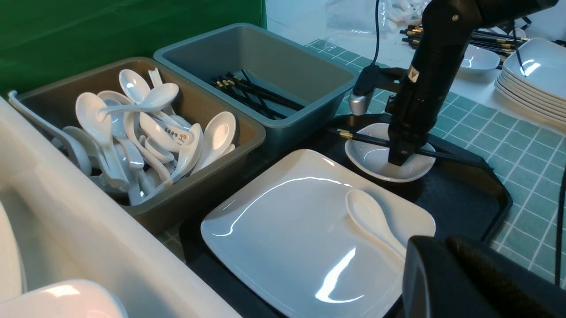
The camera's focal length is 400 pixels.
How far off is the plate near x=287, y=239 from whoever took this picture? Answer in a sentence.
The depth is 51.0 centimeters.
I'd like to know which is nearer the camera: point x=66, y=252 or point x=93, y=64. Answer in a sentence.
That's point x=66, y=252.
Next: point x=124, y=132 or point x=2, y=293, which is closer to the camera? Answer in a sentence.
I'd say point x=2, y=293.
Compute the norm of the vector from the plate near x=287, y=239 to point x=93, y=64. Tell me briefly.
Just about 41.1 centimeters.
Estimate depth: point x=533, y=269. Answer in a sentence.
I'd estimate 50.5 centimeters.
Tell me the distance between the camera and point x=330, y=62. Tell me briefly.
Somewhere near 70.8 centimeters.
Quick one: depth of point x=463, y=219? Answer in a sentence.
I'd estimate 56.2 centimeters.
